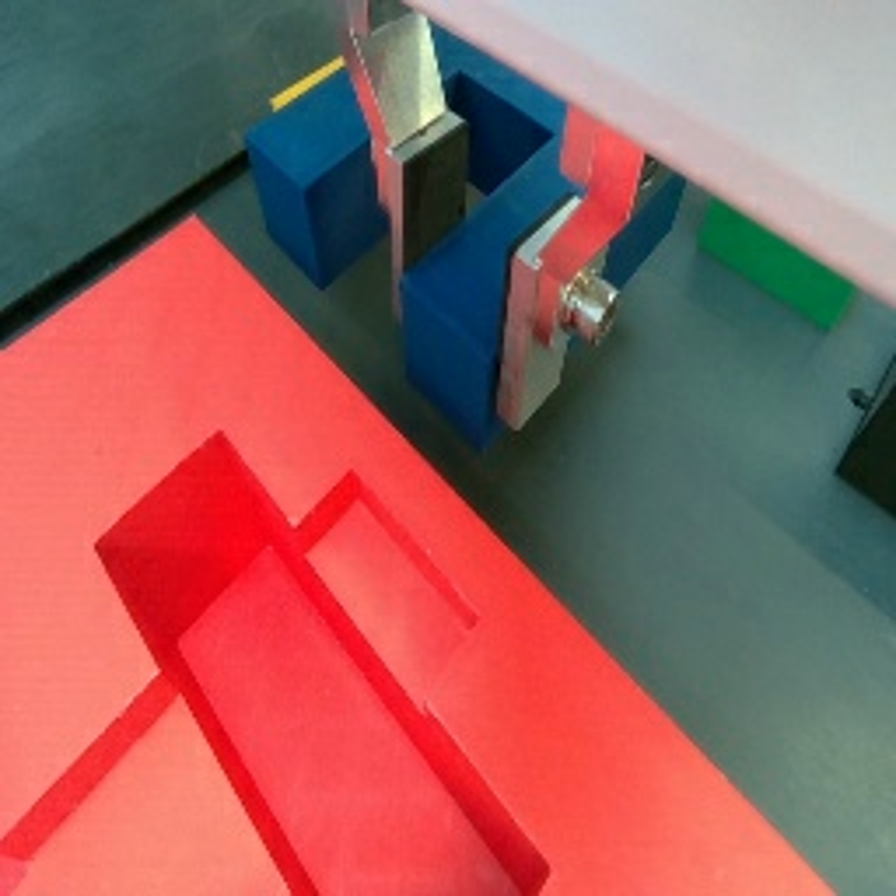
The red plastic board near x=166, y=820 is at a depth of 0.106 m.
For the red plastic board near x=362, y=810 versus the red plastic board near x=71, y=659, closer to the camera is the red plastic board near x=71, y=659.
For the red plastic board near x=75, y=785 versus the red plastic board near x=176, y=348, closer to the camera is the red plastic board near x=75, y=785.
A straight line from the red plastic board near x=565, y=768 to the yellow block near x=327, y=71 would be 0.243 m long.
